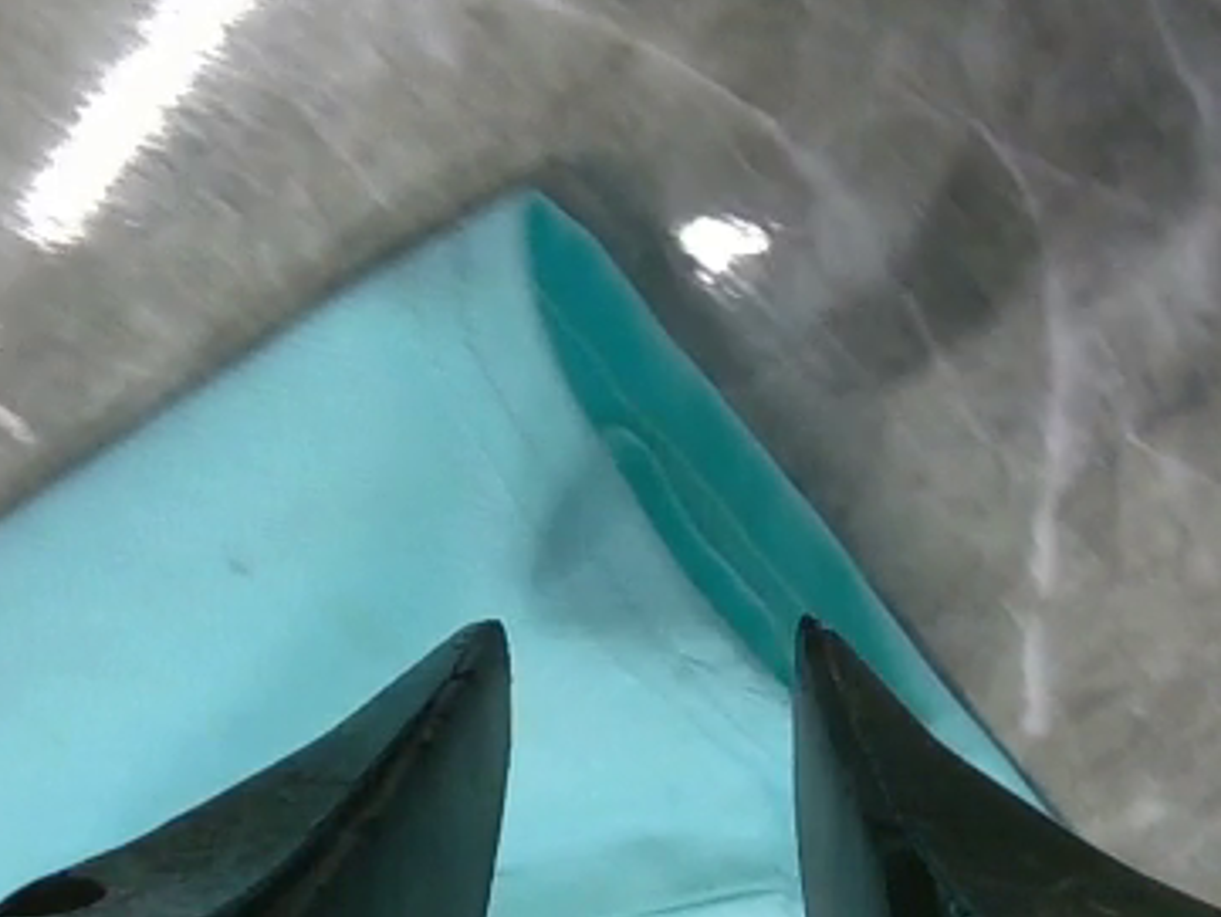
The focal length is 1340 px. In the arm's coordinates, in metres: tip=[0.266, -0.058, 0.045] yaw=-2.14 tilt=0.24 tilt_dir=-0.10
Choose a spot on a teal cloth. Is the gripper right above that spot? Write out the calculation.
Teal cloth: at (481, 438)
Going straight down, the gripper lands at: (680, 493)
Offset right in the image ≈ -0.025 m
Offset up in the image ≈ 0.008 m
Image right, in the arm's axes = (cos(yaw), sin(yaw)) = (cos(-2.14), sin(-2.14)) = (-0.539, -0.842)
Image up, in the arm's axes = (-sin(yaw), cos(yaw)) = (0.842, -0.539)
Move = offset right * image right + offset up * image up = -0.025 * (-0.539, -0.842) + 0.008 * (0.842, -0.539) = (0.020, 0.017) m
Goal = tip + move = (0.266, -0.058) + (0.020, 0.017) = (0.286, -0.041) m
Distance to move = sqrt(0.020^2 + 0.017^2) = 0.026 m
Lined up (within 0.02 m)? 0.026 >= 0.02, so no
